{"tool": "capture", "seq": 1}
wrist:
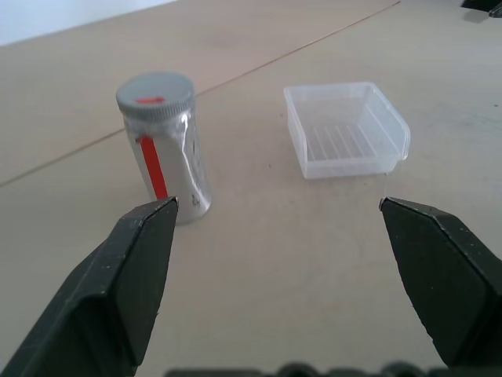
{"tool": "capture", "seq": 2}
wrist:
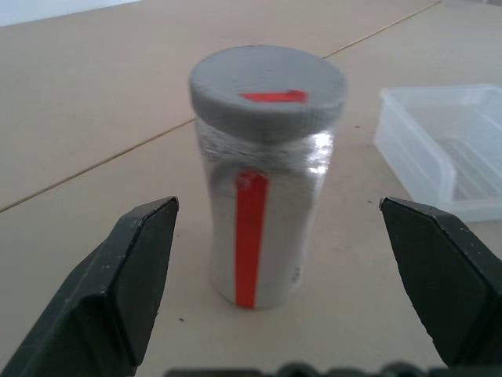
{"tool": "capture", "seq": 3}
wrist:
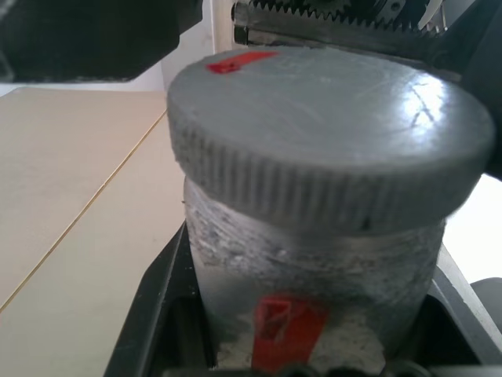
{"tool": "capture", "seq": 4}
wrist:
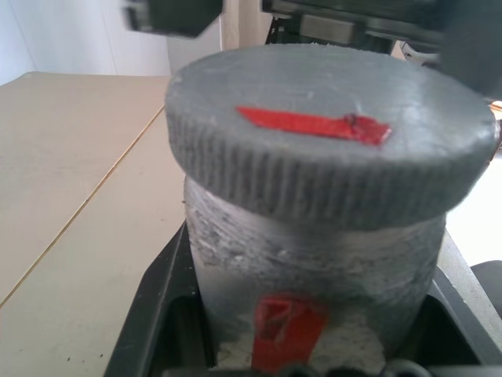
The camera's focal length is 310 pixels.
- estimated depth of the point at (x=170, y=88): 62 mm.
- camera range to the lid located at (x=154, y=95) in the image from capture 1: 195 mm.
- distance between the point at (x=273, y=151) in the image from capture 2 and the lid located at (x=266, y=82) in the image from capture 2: 21 mm.
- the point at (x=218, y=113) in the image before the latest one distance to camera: 55 mm.
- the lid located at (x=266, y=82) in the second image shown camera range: 92 mm.
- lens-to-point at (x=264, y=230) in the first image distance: 250 mm.
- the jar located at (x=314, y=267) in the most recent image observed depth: 57 mm.
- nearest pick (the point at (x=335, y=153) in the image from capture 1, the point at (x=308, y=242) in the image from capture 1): The point at (x=308, y=242) in the image from capture 1.
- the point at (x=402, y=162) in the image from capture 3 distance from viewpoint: 47 mm.
